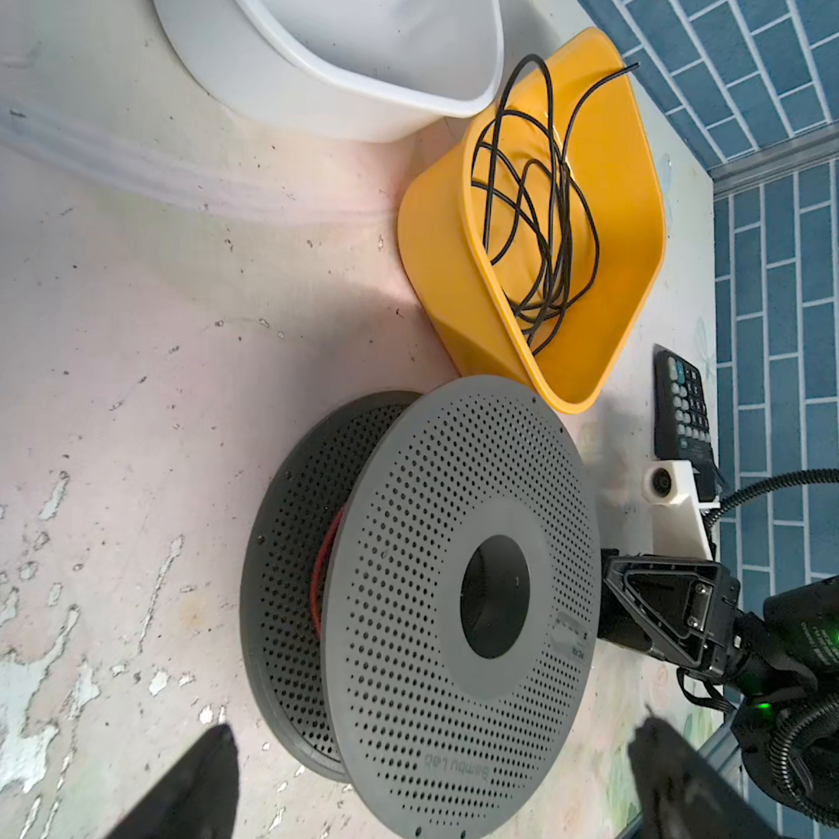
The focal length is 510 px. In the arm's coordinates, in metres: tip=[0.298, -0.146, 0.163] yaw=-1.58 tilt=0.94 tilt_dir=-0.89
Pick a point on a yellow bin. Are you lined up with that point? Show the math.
Yellow bin: pixel (461, 285)
Where the gripper would land if it went straight down: (136, 610)
Gap right in the image ≈ 0.137 m
Gap up in the image ≈ 0.142 m
Image right, in the arm's axes = (cos(yaw), sin(yaw)) = (cos(-1.58), sin(-1.58)) = (-0.009, -1.000)
Image up, in the arm's axes = (-sin(yaw), cos(yaw)) = (1.000, -0.009)
Move = gap right · image right + gap up · image up = 0.137 · (-0.009, -1.000) + 0.142 · (1.000, -0.009) = (0.141, -0.138) m
Target = tip + move = (0.298, -0.146) + (0.141, -0.138) = (0.439, -0.284) m
Length of the move = √(0.141² + (-0.138)²) = 0.197 m
Lined up (within 0.02 m)? 0.197 ≥ 0.02, so no
